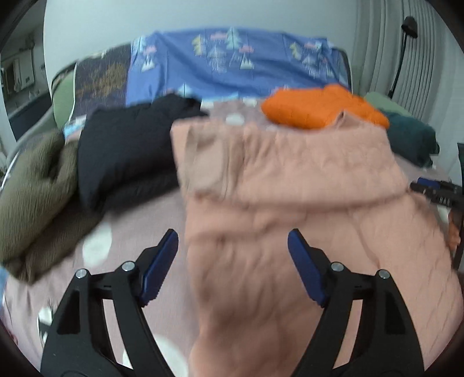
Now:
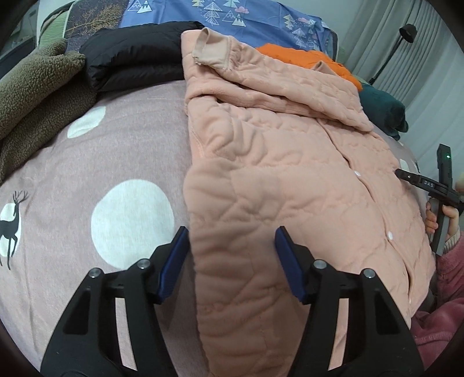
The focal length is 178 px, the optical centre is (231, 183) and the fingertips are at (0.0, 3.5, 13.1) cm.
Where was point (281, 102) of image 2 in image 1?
[299, 217]
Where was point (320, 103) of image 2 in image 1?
[349, 197]
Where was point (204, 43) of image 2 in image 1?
[194, 149]
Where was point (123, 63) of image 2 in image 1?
[113, 185]
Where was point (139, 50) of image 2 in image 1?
[124, 170]
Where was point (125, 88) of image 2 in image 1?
[126, 205]
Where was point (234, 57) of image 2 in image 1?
[235, 163]
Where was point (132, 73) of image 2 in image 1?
[127, 193]
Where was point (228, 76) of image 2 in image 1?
[230, 201]
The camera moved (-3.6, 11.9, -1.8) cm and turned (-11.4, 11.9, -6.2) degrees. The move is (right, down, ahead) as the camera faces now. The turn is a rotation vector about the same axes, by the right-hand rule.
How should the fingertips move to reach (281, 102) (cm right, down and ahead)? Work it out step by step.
Same point in image 1: (299, 217)
Lens distortion: too large to triangulate
Depth ≈ 23.1 cm
Right of the camera ≈ 7.1 cm
Down from the camera ≈ -11.7 cm
From the fingertips = (right, down, depth) - fingertips = (7.1, -11.7, 23.1) - (0.0, 3.5, 13.1) = (7.1, -15.2, 10.0) cm
If I closed now, would that point be between the fingertips? no
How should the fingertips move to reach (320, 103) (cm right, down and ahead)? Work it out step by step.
Same point in image 1: (349, 197)
Lens distortion: too large to triangulate
Depth ≈ 24.3 cm
Right of the camera ≈ 14.5 cm
Down from the camera ≈ -13.1 cm
From the fingertips = (right, down, depth) - fingertips = (14.5, -13.1, 24.3) - (0.0, 3.5, 13.1) = (14.5, -16.6, 11.2) cm
If I closed now, would that point be between the fingertips? no
